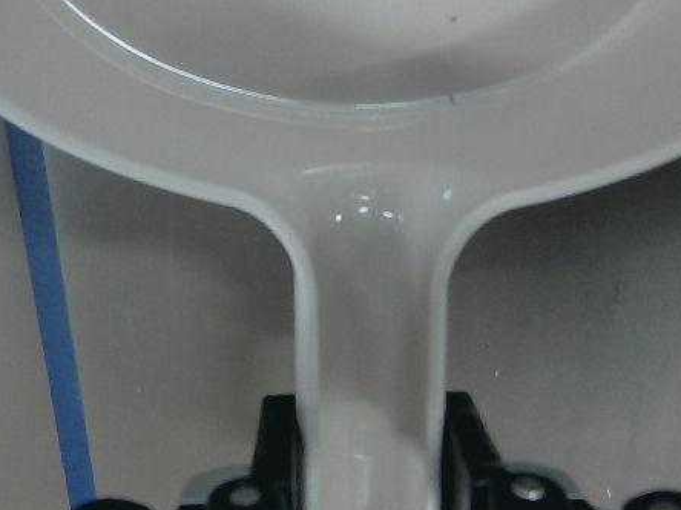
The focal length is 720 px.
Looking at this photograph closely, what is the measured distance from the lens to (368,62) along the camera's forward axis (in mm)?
193

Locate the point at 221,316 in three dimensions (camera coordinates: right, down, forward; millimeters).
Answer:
(-38, 19, 226)

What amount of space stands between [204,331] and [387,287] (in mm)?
93

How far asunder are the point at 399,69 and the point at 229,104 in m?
0.047

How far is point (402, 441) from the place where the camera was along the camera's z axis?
15.3 centimetres

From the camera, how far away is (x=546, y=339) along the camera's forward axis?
0.233 metres

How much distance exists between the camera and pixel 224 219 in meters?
0.215

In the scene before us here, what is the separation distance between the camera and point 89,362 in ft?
0.755

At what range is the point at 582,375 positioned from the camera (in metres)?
0.238

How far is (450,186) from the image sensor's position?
0.154 m

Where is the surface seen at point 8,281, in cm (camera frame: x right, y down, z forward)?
(-10.3, 0.8, 22.0)

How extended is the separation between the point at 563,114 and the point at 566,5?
3.2cm

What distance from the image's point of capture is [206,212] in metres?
0.214

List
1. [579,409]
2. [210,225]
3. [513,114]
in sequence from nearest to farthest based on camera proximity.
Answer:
1. [513,114]
2. [210,225]
3. [579,409]

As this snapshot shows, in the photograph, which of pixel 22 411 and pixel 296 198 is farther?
pixel 22 411

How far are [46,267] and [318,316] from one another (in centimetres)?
11.0

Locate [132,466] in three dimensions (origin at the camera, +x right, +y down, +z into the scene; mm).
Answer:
(-71, 73, 244)

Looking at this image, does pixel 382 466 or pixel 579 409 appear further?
pixel 579 409

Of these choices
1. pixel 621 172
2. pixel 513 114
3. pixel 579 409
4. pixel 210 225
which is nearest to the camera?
pixel 621 172

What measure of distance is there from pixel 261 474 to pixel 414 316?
0.051m

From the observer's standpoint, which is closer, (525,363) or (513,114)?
(513,114)

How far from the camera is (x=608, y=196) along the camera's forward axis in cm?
21.8

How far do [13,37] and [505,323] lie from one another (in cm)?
16.1
